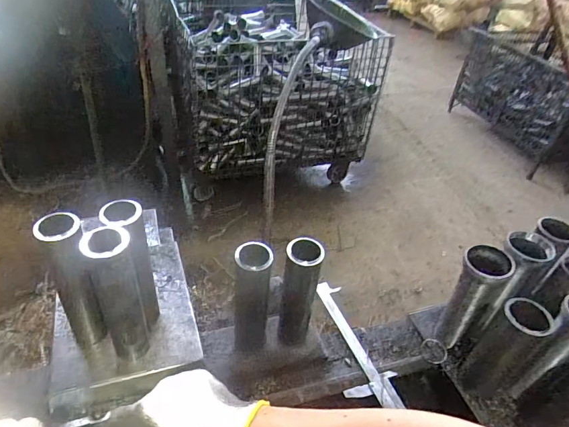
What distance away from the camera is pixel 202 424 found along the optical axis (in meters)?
0.335

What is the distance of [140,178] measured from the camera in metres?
2.226

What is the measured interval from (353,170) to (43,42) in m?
1.696

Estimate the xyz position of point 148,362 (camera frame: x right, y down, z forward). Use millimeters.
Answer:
(-170, 186, 504)

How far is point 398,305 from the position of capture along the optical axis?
1.783 metres

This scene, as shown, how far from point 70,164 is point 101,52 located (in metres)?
0.609

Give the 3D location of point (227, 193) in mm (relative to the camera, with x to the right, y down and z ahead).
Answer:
(-290, -103, 2052)

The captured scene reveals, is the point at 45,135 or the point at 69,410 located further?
the point at 45,135

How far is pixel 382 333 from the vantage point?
2.206 feet

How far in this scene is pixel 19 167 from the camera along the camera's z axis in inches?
81.14

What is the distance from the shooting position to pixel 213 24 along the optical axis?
6.731 ft

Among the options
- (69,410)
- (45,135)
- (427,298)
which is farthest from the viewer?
(45,135)

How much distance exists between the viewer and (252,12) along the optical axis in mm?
2058

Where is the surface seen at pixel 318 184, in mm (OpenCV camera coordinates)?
(188, -165, 2344)

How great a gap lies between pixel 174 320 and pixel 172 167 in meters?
1.817

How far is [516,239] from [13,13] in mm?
2234

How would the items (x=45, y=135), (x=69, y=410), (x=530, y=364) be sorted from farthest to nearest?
(x=45, y=135) > (x=530, y=364) > (x=69, y=410)

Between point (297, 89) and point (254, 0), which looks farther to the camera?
point (254, 0)

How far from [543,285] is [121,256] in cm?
53.0

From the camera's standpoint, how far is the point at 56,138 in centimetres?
205.1

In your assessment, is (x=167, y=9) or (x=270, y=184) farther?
(x=167, y=9)

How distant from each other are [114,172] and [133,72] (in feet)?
1.760

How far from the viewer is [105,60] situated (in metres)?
1.928
